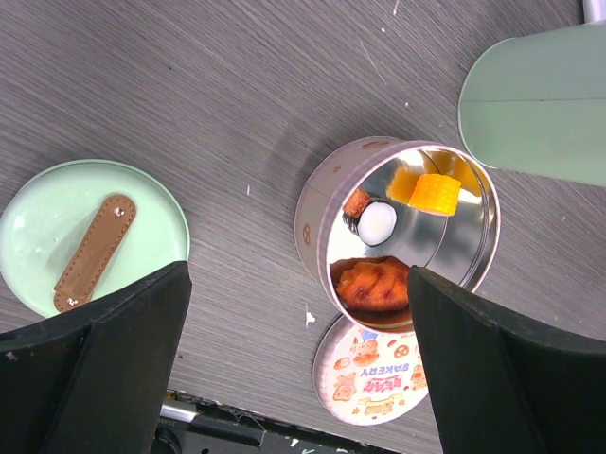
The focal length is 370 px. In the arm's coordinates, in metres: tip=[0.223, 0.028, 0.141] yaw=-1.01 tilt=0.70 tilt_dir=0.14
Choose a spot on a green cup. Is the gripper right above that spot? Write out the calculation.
Green cup: at (533, 98)
Where the gripper would land: (241, 208)
Offset right in the picture ≈ 0.181 m
Offset up in the picture ≈ 0.078 m
Picture right, in the arm's axes = (cos(yaw), sin(yaw)) = (cos(-1.01), sin(-1.01)) = (0.532, -0.847)
Picture up, in the arm's axes = (-sin(yaw), cos(yaw)) = (0.847, 0.532)
Move = offset right * picture right + offset up * picture up = 0.181 * (0.532, -0.847) + 0.078 * (0.847, 0.532) = (0.162, -0.112) m
Goal = tip + move = (0.223, 0.028) + (0.162, -0.112) = (0.385, -0.084) m
Length of the move = sqrt(0.162^2 + (-0.112)^2) = 0.197 m
Lined up (within 0.02 m)? 0.197 >= 0.02, so no
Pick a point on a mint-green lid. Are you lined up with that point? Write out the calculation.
Mint-green lid: at (44, 222)
Where the gripper would land: (241, 208)
Offset right in the picture ≈ -0.116 m
Offset up in the picture ≈ 0.002 m
Picture right, in the arm's axes = (cos(yaw), sin(yaw)) = (cos(-1.01), sin(-1.01)) = (0.532, -0.847)
Picture up, in the arm's axes = (-sin(yaw), cos(yaw)) = (0.847, 0.532)
Move = offset right * picture right + offset up * picture up = -0.116 * (0.532, -0.847) + 0.002 * (0.847, 0.532) = (-0.060, 0.099) m
Goal = tip + move = (0.223, 0.028) + (-0.060, 0.099) = (0.163, 0.127) m
Length of the move = sqrt((-0.060)^2 + 0.099^2) = 0.116 m
Lined up (within 0.02 m)? 0.116 >= 0.02, so no
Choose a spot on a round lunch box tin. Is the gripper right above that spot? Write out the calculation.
Round lunch box tin: at (455, 246)
Where the gripper would land: (241, 208)
Offset right in the picture ≈ 0.165 m
Offset up in the picture ≈ -0.033 m
Picture right, in the arm's axes = (cos(yaw), sin(yaw)) = (cos(-1.01), sin(-1.01)) = (0.532, -0.847)
Picture up, in the arm's axes = (-sin(yaw), cos(yaw)) = (0.847, 0.532)
Move = offset right * picture right + offset up * picture up = 0.165 * (0.532, -0.847) + (-0.033) * (0.847, 0.532) = (0.060, -0.157) m
Goal = tip + move = (0.223, 0.028) + (0.060, -0.157) = (0.283, -0.129) m
Length of the move = sqrt(0.060^2 + (-0.157)^2) = 0.168 m
Lined up (within 0.02 m)? 0.168 >= 0.02, so no
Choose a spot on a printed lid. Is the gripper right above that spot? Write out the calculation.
Printed lid: at (369, 374)
Where the gripper would land: (241, 208)
Offset right in the picture ≈ 0.110 m
Offset up in the picture ≈ -0.156 m
Picture right, in the arm's axes = (cos(yaw), sin(yaw)) = (cos(-1.01), sin(-1.01)) = (0.532, -0.847)
Picture up, in the arm's axes = (-sin(yaw), cos(yaw)) = (0.847, 0.532)
Move = offset right * picture right + offset up * picture up = 0.110 * (0.532, -0.847) + (-0.156) * (0.847, 0.532) = (-0.074, -0.176) m
Goal = tip + move = (0.223, 0.028) + (-0.074, -0.176) = (0.149, -0.148) m
Length of the move = sqrt((-0.074)^2 + (-0.176)^2) = 0.191 m
Lined up (within 0.02 m)? 0.191 >= 0.02, so no
